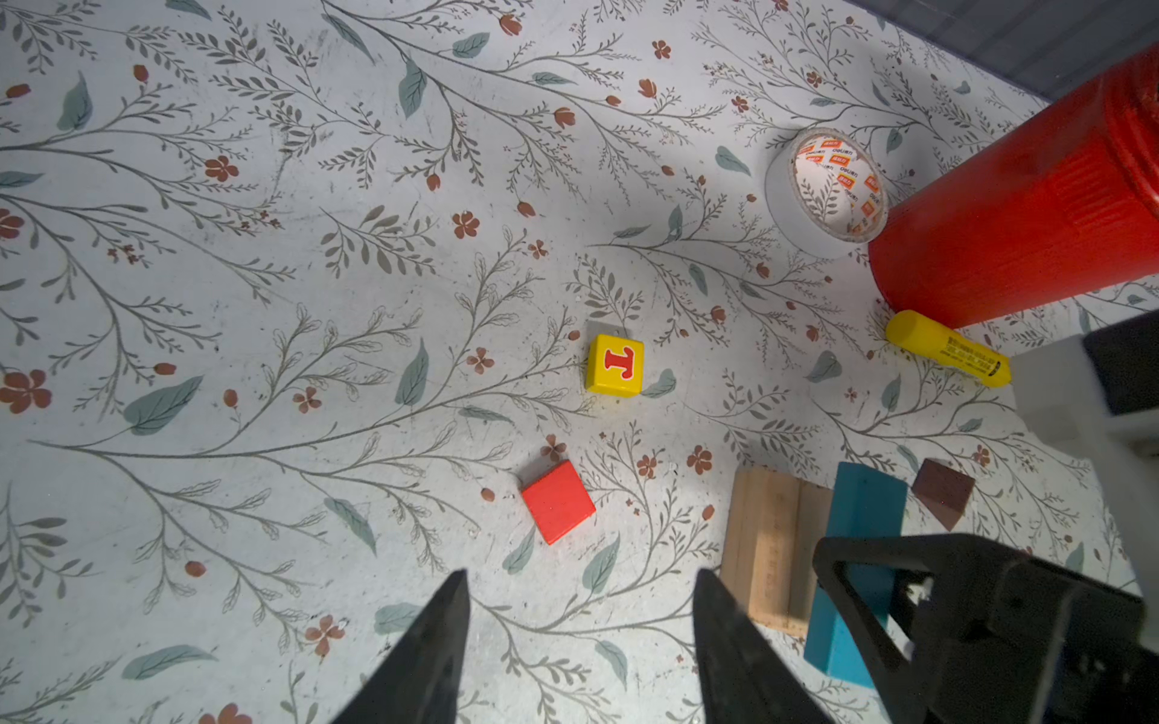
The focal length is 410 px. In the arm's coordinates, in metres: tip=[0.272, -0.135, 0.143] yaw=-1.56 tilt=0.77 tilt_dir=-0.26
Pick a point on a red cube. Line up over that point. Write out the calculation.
Red cube: at (557, 499)
Where the gripper would land: (513, 532)
Error right in the picture ≈ 0.020 m
Error up in the picture ≈ 0.016 m
Picture right, in the arm's axes = (cos(yaw), sin(yaw)) = (cos(-1.56), sin(-1.56)) = (0.011, -1.000)
Picture up, in the arm's axes = (-sin(yaw), cos(yaw)) = (1.000, 0.011)
Move = error right × picture right + error up × picture up = 0.020 × (0.011, -1.000) + 0.016 × (1.000, 0.011) = (0.016, -0.020) m
New position = tip + move = (0.272, -0.135) + (0.016, -0.020) = (0.288, -0.155) m
Length of the move = √(0.016² + (-0.020)²) = 0.026 m
Lined up before the move (within 0.02 m)? 0.026 ≥ 0.02, so no
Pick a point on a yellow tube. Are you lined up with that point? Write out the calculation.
Yellow tube: at (915, 333)
Where the gripper would land: (513, 532)
Error right in the picture ≈ 0.281 m
Error up in the picture ≈ 0.120 m
Picture right, in the arm's axes = (cos(yaw), sin(yaw)) = (cos(-1.56), sin(-1.56)) = (0.011, -1.000)
Picture up, in the arm's axes = (-sin(yaw), cos(yaw)) = (1.000, 0.011)
Move = error right × picture right + error up × picture up = 0.281 × (0.011, -1.000) + 0.120 × (1.000, 0.011) = (0.123, -0.280) m
New position = tip + move = (0.272, -0.135) + (0.123, -0.280) = (0.395, -0.415) m
Length of the move = √(0.123² + (-0.280)²) = 0.306 m
Lined up (within 0.02 m)? 0.306 ≥ 0.02, so no
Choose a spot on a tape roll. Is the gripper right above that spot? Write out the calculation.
Tape roll: at (827, 197)
Where the gripper would land: (513, 532)
Error right in the picture ≈ 0.244 m
Error up in the picture ≈ 0.232 m
Picture right, in the arm's axes = (cos(yaw), sin(yaw)) = (cos(-1.56), sin(-1.56)) = (0.011, -1.000)
Picture up, in the arm's axes = (-sin(yaw), cos(yaw)) = (1.000, 0.011)
Move = error right × picture right + error up × picture up = 0.244 × (0.011, -1.000) + 0.232 × (1.000, 0.011) = (0.235, -0.241) m
New position = tip + move = (0.272, -0.135) + (0.235, -0.241) = (0.507, -0.376) m
Length of the move = √(0.235² + (-0.241)²) = 0.337 m
Lined up (within 0.02 m)? 0.337 ≥ 0.02, so no
